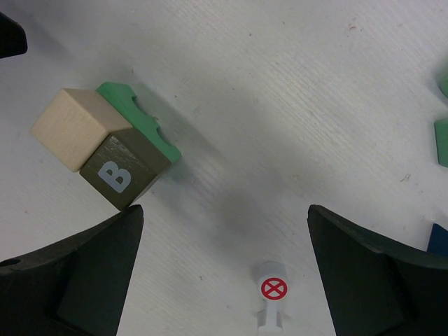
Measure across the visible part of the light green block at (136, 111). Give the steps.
Physical size ≈ 6.2 cm
Edge pixels: (106, 82), (180, 154)
Size in pixels = sqrt((180 - 106)^2 + (154 - 82)^2) = 103 px
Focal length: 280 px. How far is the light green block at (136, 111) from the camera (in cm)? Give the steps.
Depth = focal length * physical size / size in pixels = 280 * 6.2 / 103 = 16.9 cm
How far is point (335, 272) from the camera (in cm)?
11.1
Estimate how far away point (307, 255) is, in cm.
19.7
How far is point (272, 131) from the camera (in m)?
0.180
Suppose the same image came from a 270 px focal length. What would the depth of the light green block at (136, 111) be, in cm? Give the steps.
Depth = focal length * physical size / size in pixels = 270 * 6.2 / 103 = 16.3 cm
